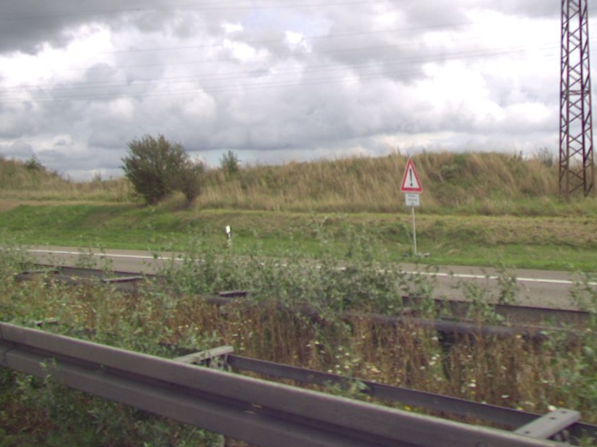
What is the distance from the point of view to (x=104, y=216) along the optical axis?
1519 inches

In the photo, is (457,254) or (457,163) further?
(457,163)

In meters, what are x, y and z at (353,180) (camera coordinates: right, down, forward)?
(2.69, -2.06, 34.71)

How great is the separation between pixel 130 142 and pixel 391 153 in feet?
43.4

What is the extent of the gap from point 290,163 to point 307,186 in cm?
437

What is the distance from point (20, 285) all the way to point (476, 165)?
24.7 metres

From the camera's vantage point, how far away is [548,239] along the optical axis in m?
19.8

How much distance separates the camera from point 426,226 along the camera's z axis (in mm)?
23731

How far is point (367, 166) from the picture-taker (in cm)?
3525

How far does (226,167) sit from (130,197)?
5.88m

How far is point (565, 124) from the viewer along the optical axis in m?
24.8

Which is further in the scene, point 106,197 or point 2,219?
point 2,219

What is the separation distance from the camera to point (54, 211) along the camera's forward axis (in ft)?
143

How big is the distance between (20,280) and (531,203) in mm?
21922

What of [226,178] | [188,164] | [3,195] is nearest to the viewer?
[188,164]

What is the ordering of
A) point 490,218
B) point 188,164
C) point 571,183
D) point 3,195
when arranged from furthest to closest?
1. point 3,195
2. point 188,164
3. point 571,183
4. point 490,218

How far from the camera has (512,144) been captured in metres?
32.2

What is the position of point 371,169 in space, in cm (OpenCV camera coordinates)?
(362, -259, 3501)

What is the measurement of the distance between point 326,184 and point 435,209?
35.3 ft

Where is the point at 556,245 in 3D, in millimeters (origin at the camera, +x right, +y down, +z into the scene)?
(7121, 600, 19459)

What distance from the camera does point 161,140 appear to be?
37.0 m

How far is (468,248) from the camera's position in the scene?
21282 millimetres

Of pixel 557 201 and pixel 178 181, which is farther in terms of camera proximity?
pixel 178 181
